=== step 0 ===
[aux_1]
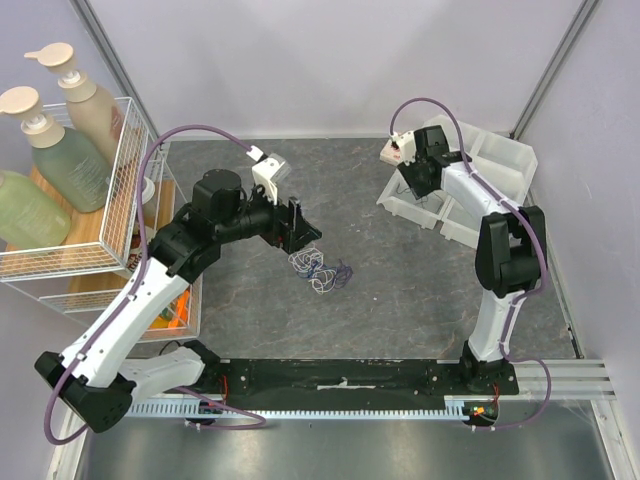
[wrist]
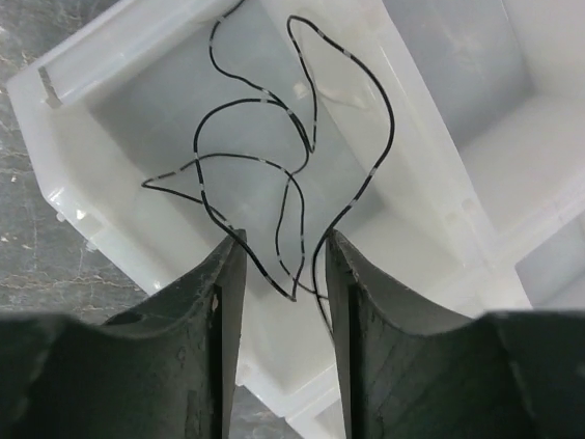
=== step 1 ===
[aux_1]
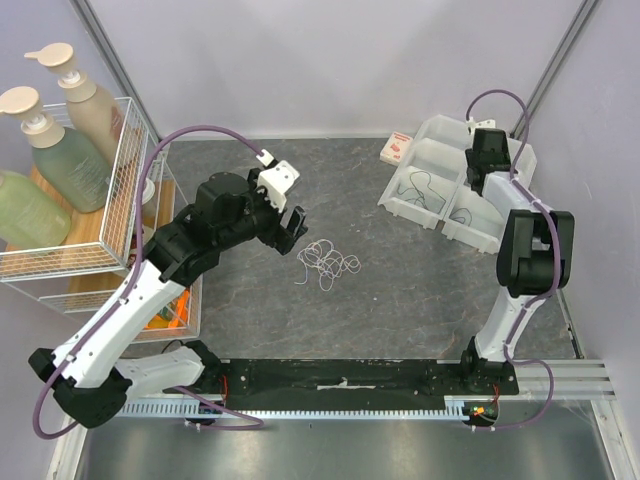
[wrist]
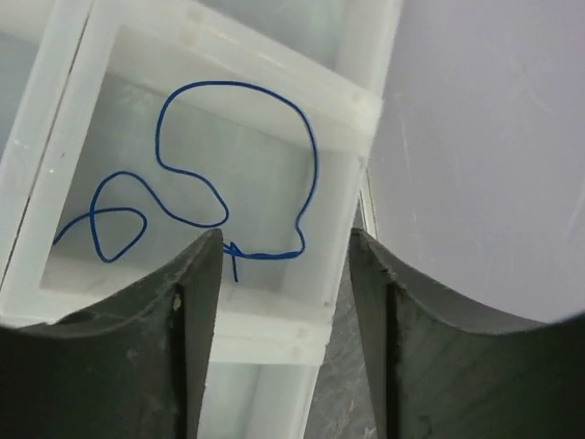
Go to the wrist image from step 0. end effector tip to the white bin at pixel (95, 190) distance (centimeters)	6.9
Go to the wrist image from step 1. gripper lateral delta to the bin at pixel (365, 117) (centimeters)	4.3 right
